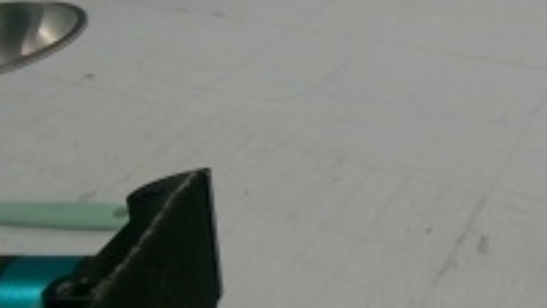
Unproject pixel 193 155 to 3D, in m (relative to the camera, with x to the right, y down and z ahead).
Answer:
(-0.042, 0.001, 0.338)

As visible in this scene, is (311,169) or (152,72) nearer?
(311,169)

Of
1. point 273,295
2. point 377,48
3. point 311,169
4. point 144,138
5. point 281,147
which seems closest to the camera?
point 273,295

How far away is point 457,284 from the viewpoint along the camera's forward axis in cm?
23.0

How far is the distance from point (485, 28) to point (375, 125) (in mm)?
144

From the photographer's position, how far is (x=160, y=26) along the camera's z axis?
0.50 meters

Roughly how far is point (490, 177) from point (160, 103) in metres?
0.21

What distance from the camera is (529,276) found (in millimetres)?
226

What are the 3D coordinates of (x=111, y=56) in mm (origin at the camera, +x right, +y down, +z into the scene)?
(-116, -71, 467)

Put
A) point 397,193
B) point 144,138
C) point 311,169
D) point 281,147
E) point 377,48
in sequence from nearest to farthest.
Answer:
point 397,193 < point 311,169 < point 281,147 < point 144,138 < point 377,48

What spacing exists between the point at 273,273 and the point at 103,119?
0.604ft

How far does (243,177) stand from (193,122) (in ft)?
0.23

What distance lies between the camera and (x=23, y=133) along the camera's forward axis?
38.9cm

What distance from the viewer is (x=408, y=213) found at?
270mm

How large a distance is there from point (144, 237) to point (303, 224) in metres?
0.20

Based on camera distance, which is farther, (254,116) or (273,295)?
(254,116)

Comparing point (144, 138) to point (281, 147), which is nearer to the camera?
point (281, 147)

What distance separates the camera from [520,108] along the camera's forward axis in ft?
1.06

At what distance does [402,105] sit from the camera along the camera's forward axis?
0.35 metres

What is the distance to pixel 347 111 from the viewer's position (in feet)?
1.15

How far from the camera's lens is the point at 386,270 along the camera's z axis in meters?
0.24

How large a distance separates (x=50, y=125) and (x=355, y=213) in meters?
0.21

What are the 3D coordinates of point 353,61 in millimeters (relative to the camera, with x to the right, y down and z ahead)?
(55, -62, 402)
